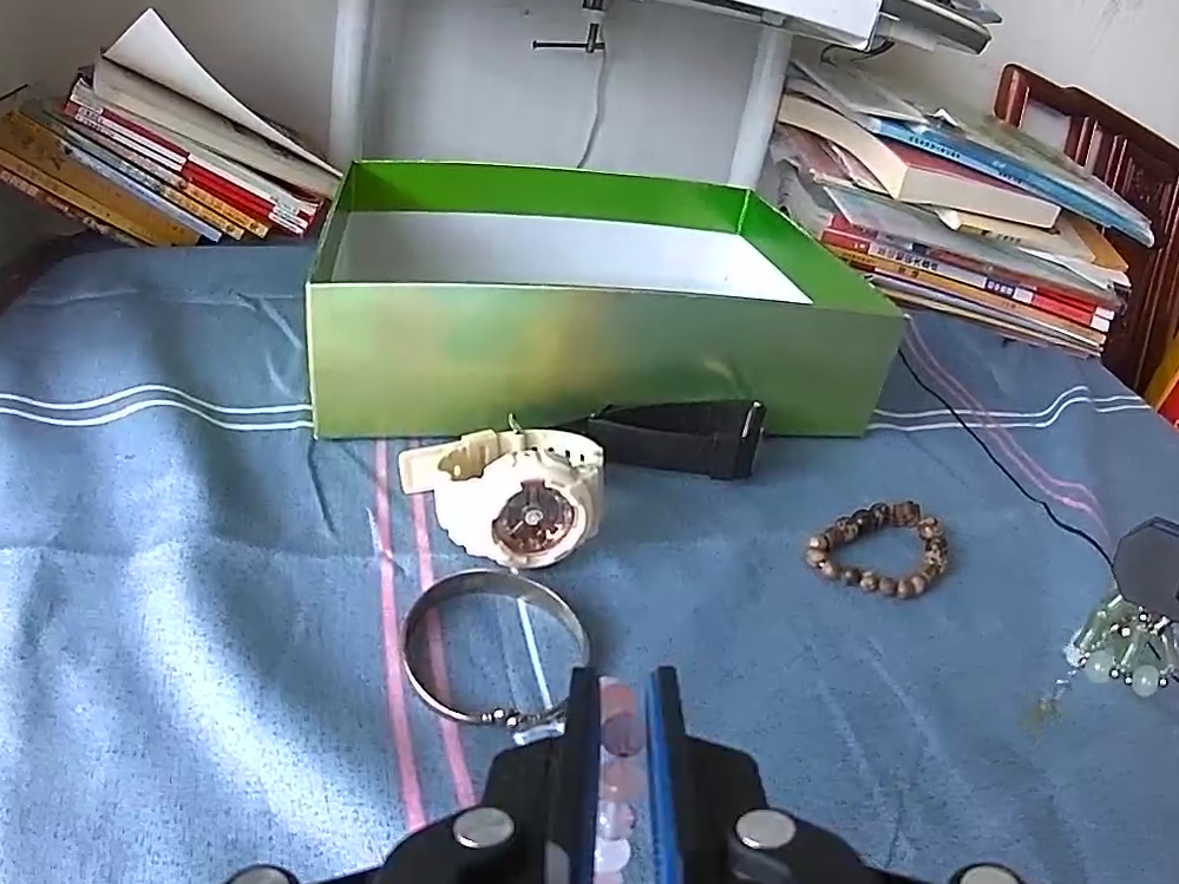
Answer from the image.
The cream watch seen at x=515, y=497 is roughly 60 millimeters across.
The z-distance from the camera to the blue bedspread seen at x=57, y=652 is 183 millimeters.
